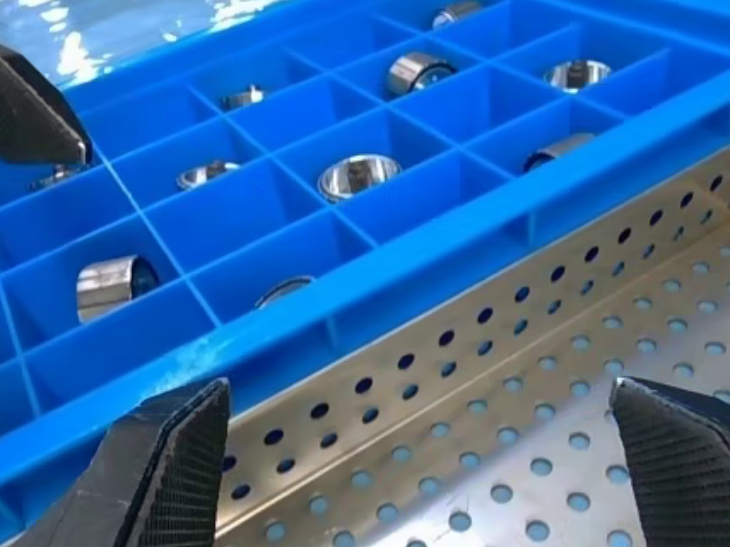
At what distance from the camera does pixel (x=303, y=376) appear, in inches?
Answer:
About 7.1in from the camera.
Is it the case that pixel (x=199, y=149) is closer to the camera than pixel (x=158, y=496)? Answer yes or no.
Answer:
no
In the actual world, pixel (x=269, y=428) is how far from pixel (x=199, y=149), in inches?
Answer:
Approximately 6.6in.
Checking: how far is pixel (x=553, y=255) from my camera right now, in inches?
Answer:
About 8.2in from the camera.
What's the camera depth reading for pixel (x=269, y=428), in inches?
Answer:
Approximately 6.9in.
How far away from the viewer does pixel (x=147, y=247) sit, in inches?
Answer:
Maybe 10.0in.
